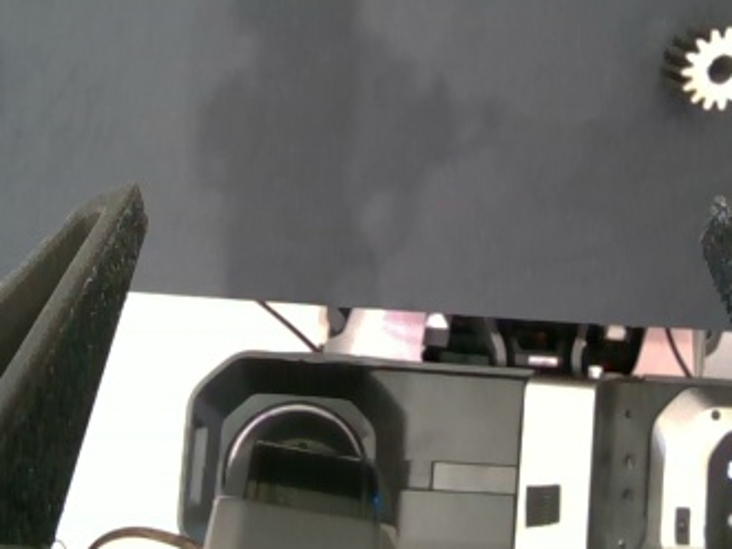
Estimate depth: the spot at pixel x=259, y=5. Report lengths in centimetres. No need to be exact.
36

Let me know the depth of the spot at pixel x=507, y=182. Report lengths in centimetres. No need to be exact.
41

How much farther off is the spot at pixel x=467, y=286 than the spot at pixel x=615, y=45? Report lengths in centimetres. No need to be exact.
6

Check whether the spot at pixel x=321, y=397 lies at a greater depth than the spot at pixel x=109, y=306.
Yes.

